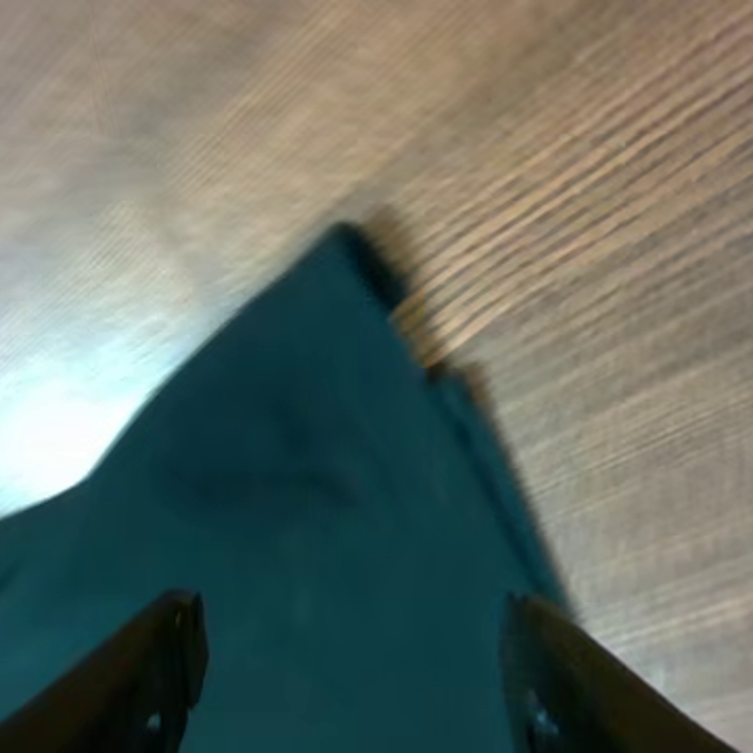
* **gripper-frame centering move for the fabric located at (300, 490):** left 1.5cm, then down 4.1cm
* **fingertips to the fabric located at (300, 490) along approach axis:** 9.2cm
